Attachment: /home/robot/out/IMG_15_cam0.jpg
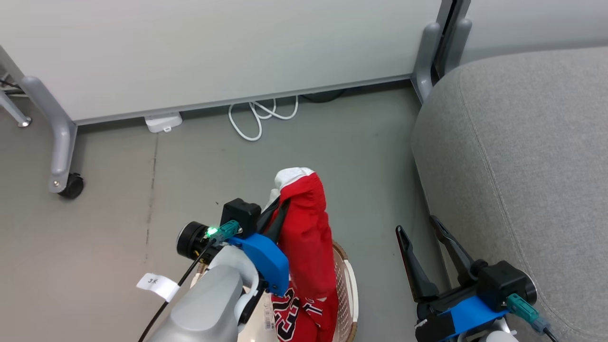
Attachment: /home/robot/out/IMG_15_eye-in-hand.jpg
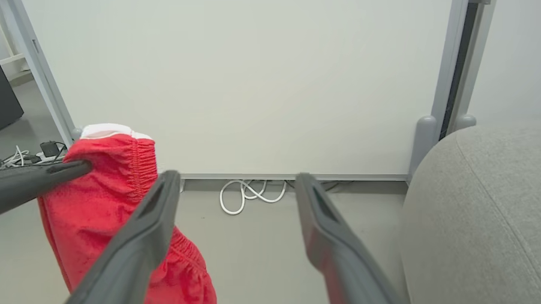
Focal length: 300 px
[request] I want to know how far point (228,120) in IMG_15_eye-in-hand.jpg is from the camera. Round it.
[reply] Approx. 30 in
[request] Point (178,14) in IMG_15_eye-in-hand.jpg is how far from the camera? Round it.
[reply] Approx. 25 in
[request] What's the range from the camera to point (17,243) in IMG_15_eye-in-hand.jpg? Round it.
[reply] Approx. 30 in
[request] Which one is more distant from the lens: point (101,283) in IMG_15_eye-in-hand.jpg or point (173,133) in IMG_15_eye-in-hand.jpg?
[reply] Point (173,133) in IMG_15_eye-in-hand.jpg
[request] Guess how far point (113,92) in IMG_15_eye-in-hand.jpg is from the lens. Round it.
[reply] Approx. 30 in
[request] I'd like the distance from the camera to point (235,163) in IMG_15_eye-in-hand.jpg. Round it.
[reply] Approx. 33 in
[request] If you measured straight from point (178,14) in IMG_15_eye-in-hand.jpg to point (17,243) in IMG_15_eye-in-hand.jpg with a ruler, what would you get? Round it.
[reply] Approx. 32 in
